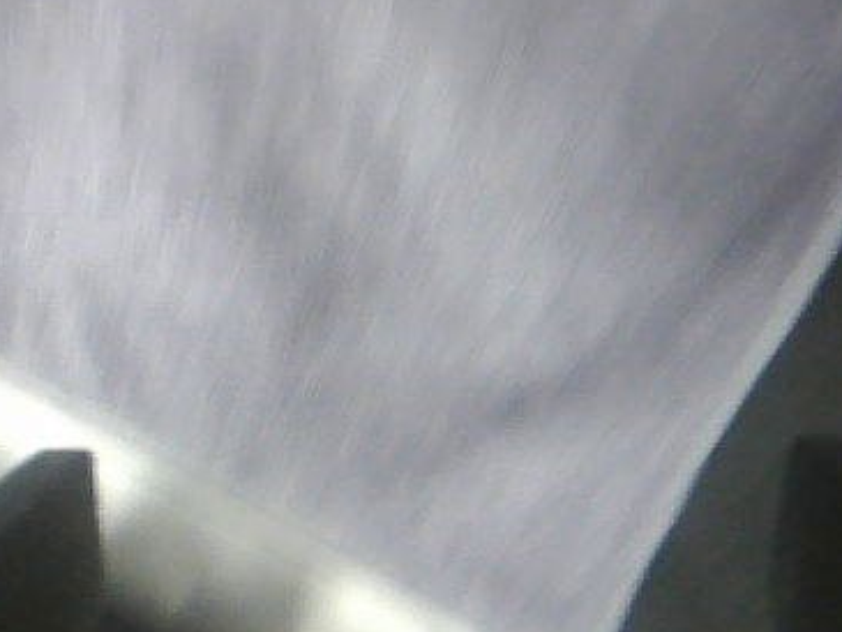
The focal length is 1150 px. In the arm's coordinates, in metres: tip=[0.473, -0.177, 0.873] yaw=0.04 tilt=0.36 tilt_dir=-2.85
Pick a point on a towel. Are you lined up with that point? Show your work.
Towel: pixel (386, 61)
Going straight down, the gripper lands at: (640, 122)
Error right in the image: about -0.055 m
Error up in the image: about 0.006 m
Image right, in the arm's axes = (cos(yaw), sin(yaw)) = (cos(0.04), sin(0.04)) = (0.999, 0.040)
Image up, in the arm's axes = (-sin(yaw), cos(yaw)) = (-0.040, 0.999)
Move = error right * image right + error up * image up = -0.055 * (0.999, 0.040) + 0.006 * (-0.040, 0.999) = (-0.055, 0.004) m
Target = tip + move = (0.473, -0.177) + (-0.055, 0.004) = (0.418, -0.173) m
Length of the move = sqrt((-0.055)^2 + 0.004^2) = 0.055 m
Lined up (within 0.02 m)? 0.055 >= 0.02, so no
